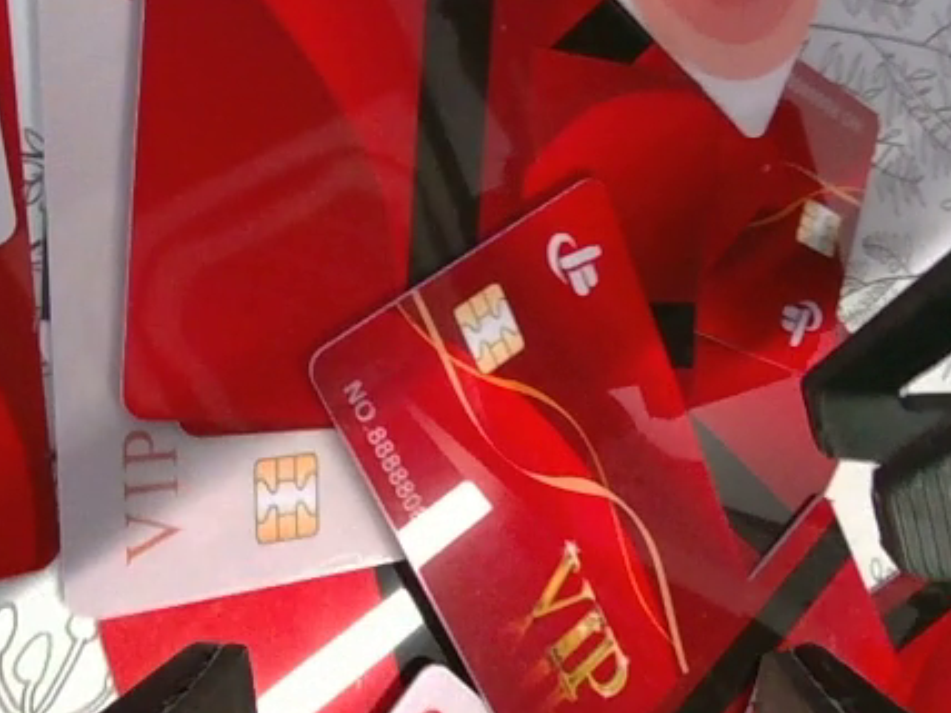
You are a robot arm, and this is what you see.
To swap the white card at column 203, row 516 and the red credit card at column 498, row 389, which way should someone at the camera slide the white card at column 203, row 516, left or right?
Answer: right
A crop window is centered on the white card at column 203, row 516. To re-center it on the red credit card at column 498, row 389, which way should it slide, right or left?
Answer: right
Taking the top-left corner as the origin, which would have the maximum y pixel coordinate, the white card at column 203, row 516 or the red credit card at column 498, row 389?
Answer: the white card
